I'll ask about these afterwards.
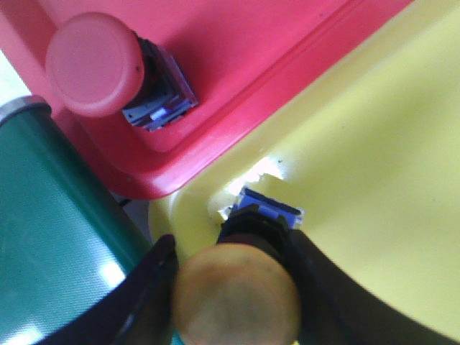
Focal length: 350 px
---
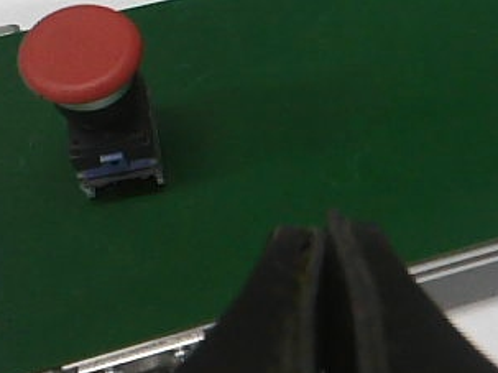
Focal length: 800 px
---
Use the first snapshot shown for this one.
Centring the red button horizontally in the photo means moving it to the right.
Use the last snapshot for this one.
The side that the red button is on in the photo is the left.
